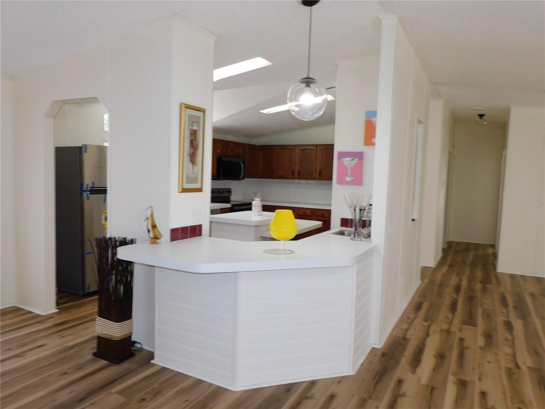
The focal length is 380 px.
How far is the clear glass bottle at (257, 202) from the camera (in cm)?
517.2
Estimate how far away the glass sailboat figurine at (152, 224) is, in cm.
284.6
